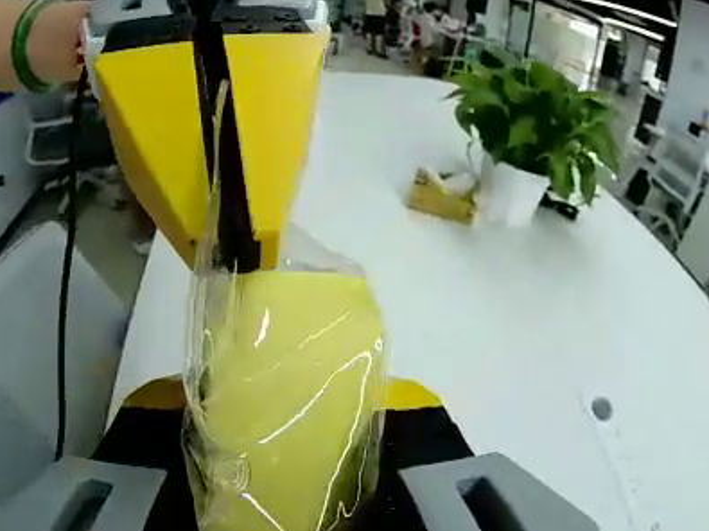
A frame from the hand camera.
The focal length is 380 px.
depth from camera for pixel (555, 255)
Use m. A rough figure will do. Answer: 0.68 m
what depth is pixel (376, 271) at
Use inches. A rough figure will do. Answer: 23 in
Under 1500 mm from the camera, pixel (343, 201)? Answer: yes
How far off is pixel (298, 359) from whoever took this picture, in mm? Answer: 72 mm
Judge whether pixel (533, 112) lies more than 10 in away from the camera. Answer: yes
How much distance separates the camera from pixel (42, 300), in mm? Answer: 296 mm
